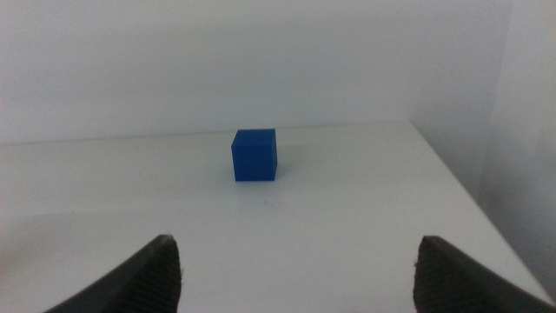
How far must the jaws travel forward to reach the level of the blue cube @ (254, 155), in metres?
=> 0.347 metres.
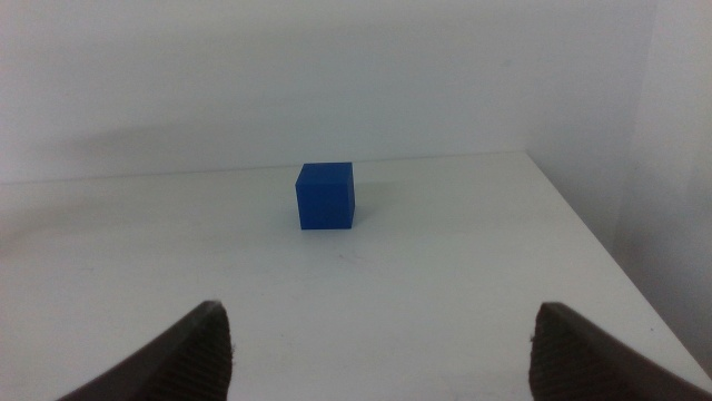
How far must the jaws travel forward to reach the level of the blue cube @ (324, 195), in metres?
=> 0.347 metres.
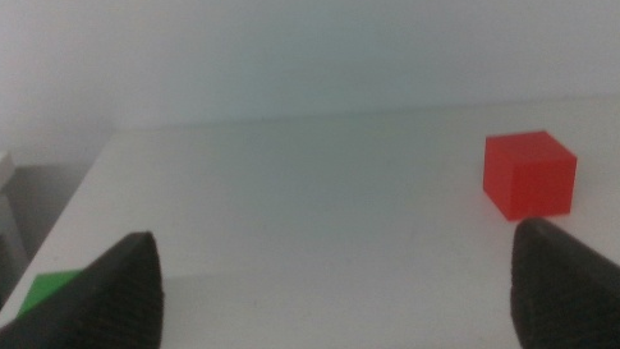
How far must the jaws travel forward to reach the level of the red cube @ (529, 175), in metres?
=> 0.290 metres.
